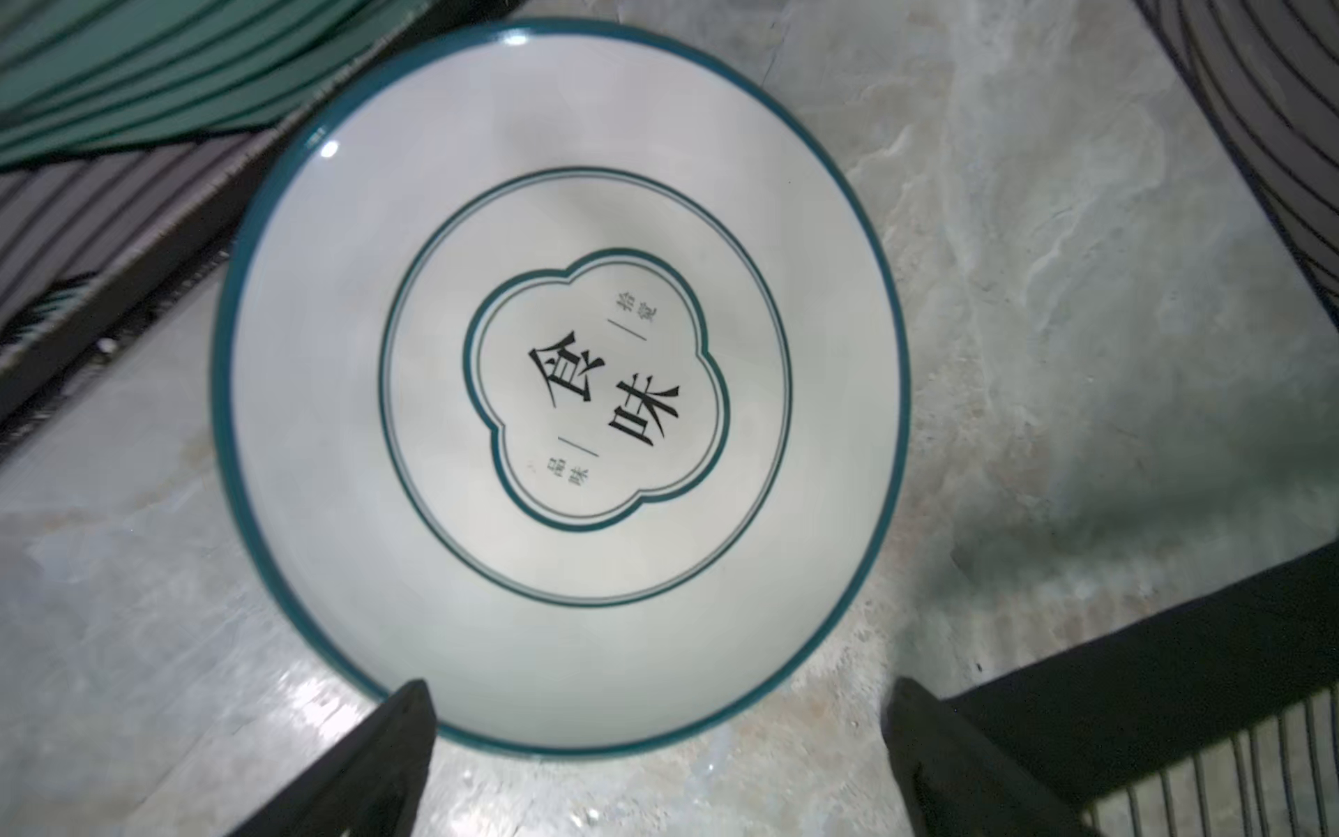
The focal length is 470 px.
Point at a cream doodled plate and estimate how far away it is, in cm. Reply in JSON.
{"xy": [565, 405], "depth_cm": 15.5}
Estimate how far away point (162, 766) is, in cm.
13.5
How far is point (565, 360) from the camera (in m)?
0.155
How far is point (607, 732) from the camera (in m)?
0.141
